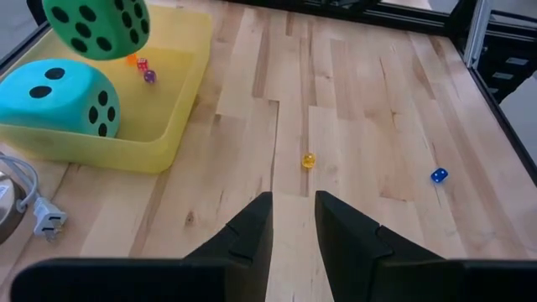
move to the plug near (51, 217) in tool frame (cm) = left: 21.2, down: 8.4, forward: 11.5
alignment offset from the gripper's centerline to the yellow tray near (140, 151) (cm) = left: 13.7, down: 3.2
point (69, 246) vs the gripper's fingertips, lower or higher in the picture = lower
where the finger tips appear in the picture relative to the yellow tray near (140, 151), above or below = below
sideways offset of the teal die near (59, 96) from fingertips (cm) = left: 20.8
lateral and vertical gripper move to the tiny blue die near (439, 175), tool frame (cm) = right: 20.2, down: 8.8
